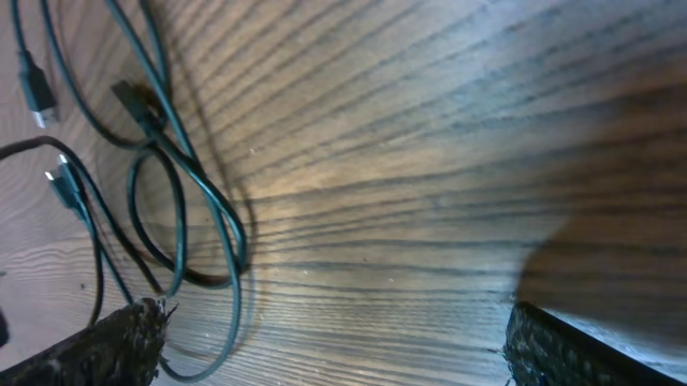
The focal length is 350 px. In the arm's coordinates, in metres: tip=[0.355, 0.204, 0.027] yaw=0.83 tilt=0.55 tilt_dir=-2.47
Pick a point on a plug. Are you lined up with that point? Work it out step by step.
Plug: at (41, 103)
Spot straight below the gripper: (393, 260)
Gap right in the picture ≈ -0.253 m
Gap up in the picture ≈ 0.042 m
Picture right, in the arm's axes = (cos(yaw), sin(yaw)) = (cos(0.83), sin(0.83)) = (0.675, 0.738)
Picture up, in the arm's axes = (-sin(yaw), cos(yaw)) = (-0.738, 0.675)
Move = gap right · picture right + gap up · picture up = -0.253 · (0.675, 0.738) + 0.042 · (-0.738, 0.675) = (-0.202, -0.158) m
New position = tip + move = (0.355, 0.204) + (-0.202, -0.158) = (0.153, 0.046) m
Length of the move = √((-0.202)² + (-0.158)²) = 0.256 m
Lined up (within 0.02 m)? 0.256 ≥ 0.02, so no
